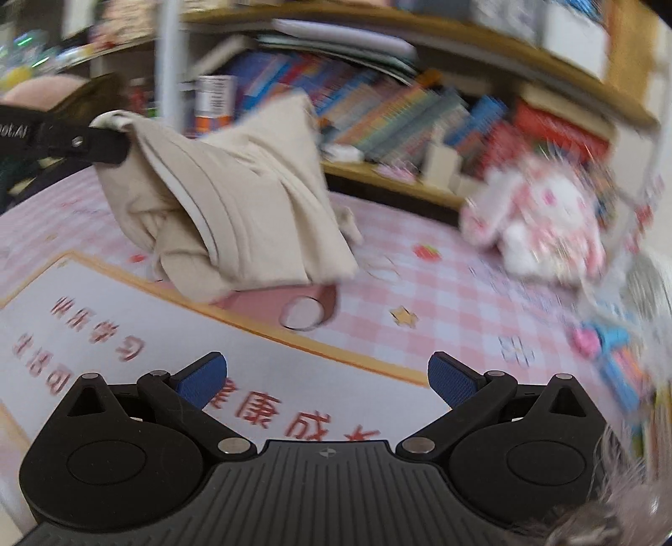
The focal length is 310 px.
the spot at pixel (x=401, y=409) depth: 21.2 cm
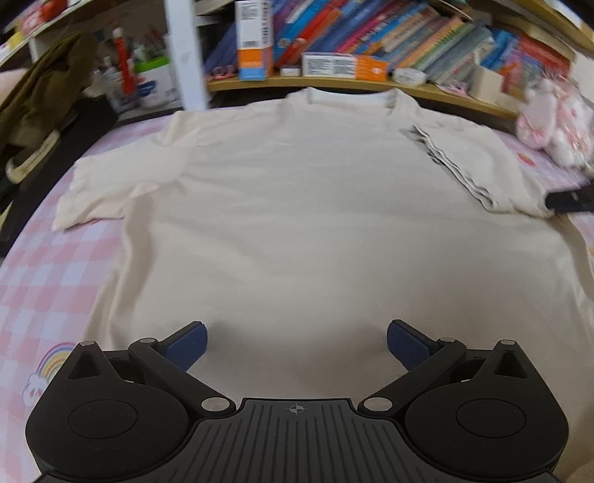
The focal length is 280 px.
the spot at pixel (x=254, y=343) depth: 14.7 cm
